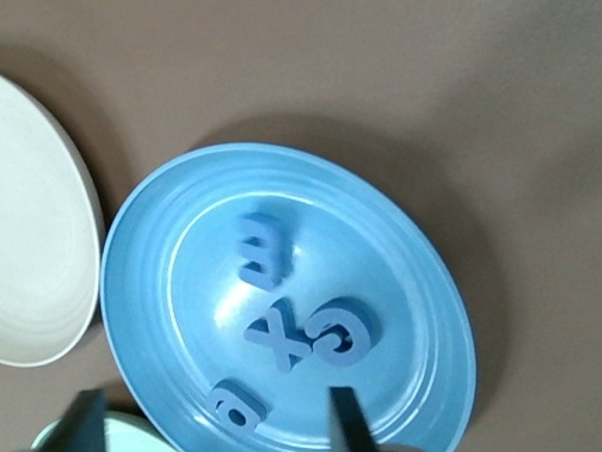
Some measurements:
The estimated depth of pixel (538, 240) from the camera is 23cm.
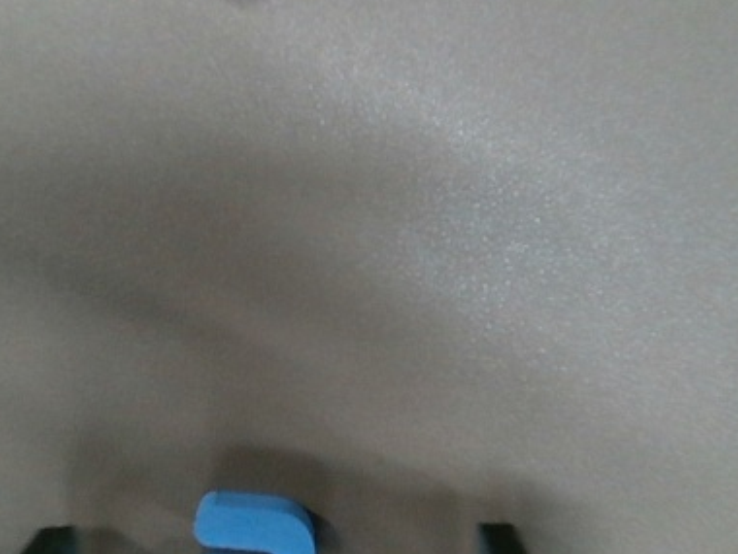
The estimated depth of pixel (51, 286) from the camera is 14cm.
